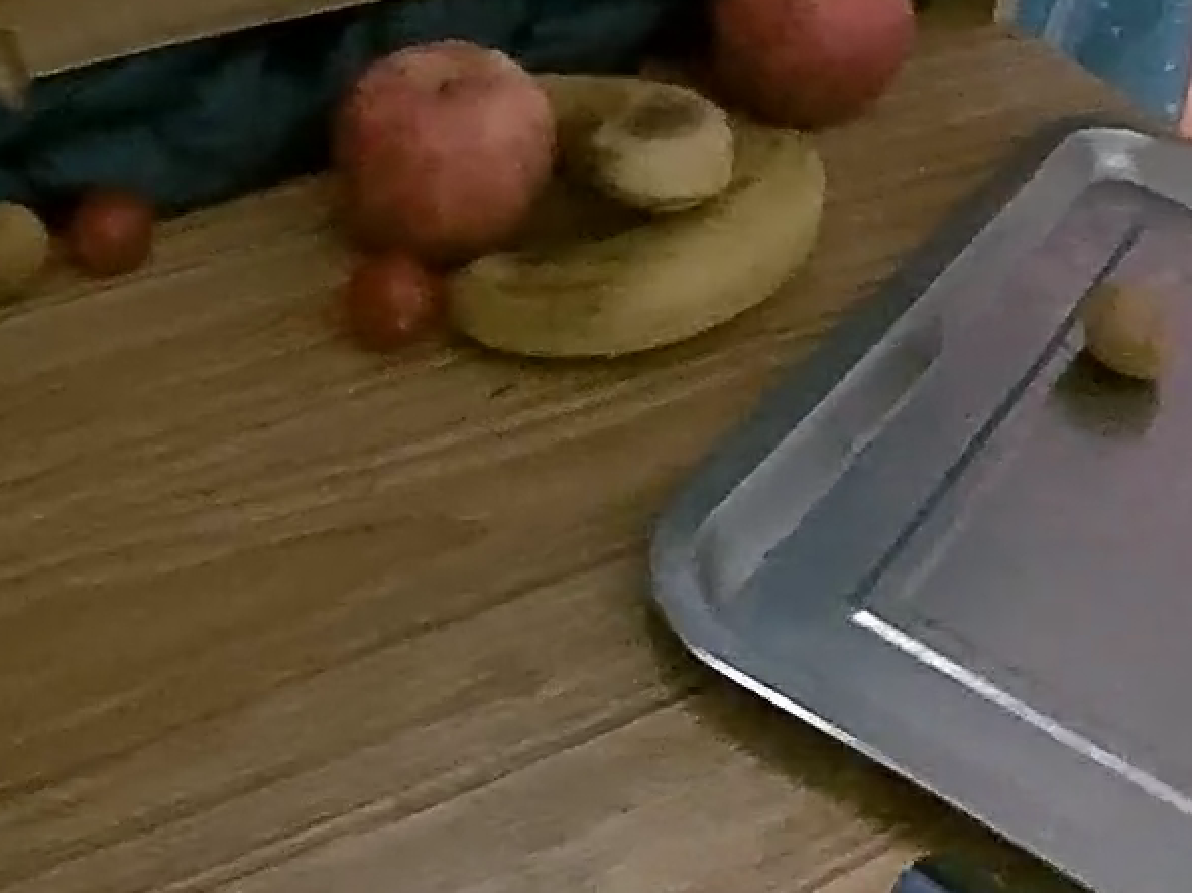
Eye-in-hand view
Prompt: Which is horizontally closer to the left edge of the image, the small red tomato at 384,297 or the yellow-brown banana?
Response: The small red tomato

Prompt: Which side of the yellow-brown banana, left or right in the camera view, faces away from the red apple?
Response: Right

Prompt: Starting a slow upward pan at the bottom of the picture, which would a viewer see before the other: the red apple or the yellow-brown banana?
Response: The yellow-brown banana

